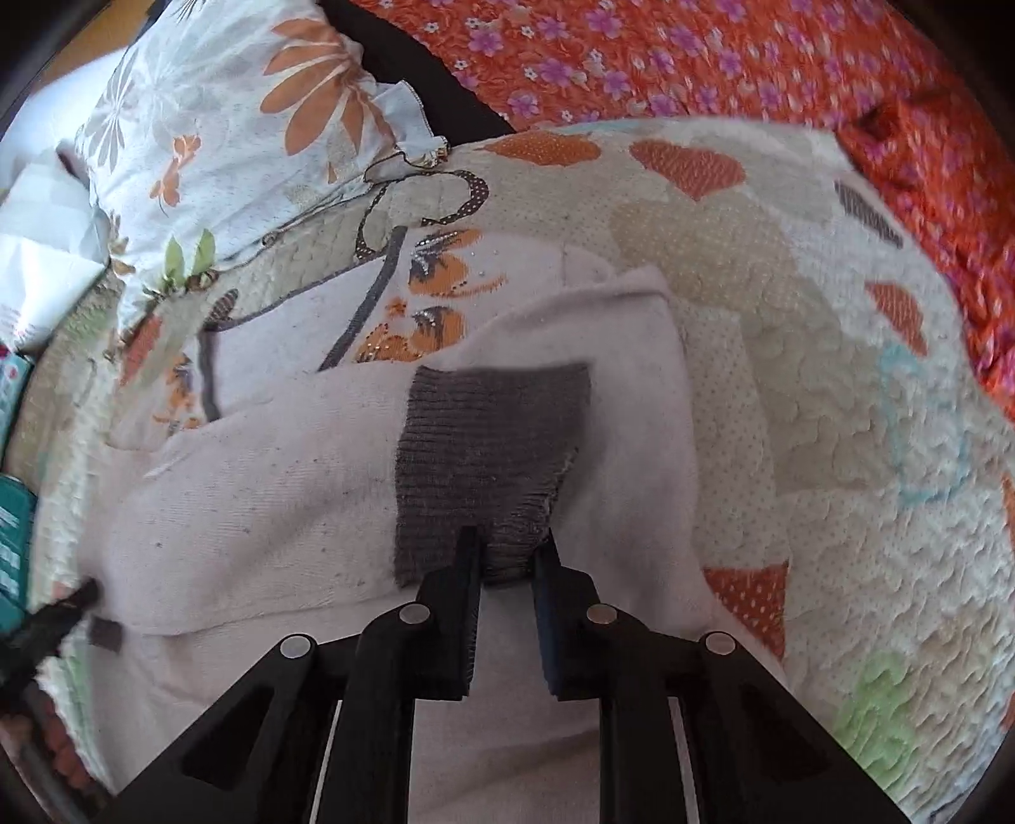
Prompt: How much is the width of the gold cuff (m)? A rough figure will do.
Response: This photo doesn't show any gold cuff.

